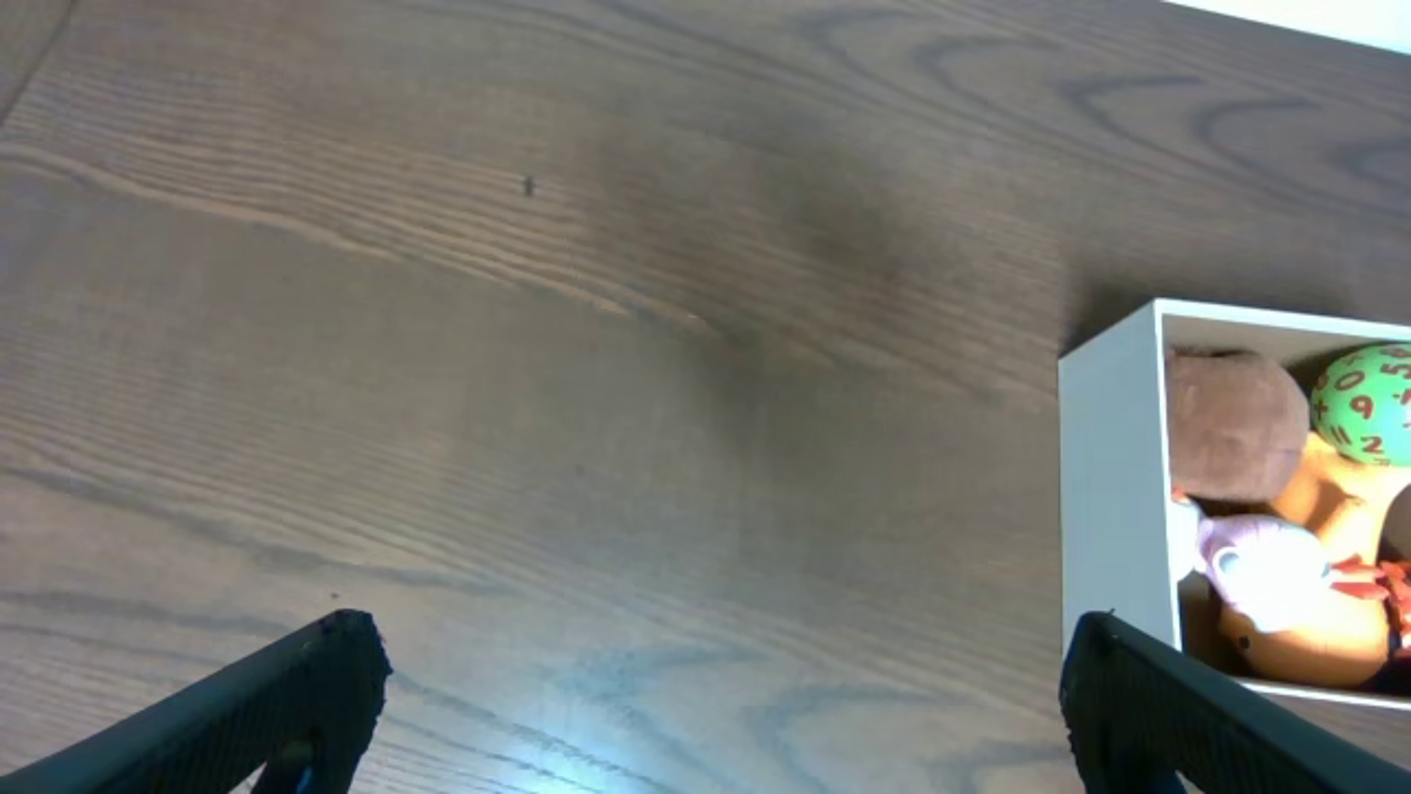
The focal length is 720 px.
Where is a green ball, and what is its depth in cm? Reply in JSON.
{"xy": [1365, 409], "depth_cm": 36.5}
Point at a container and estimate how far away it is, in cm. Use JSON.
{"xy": [1112, 477], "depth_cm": 38.3}
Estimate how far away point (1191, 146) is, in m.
0.51
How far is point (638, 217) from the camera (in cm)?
48.2
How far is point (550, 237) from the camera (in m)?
0.48
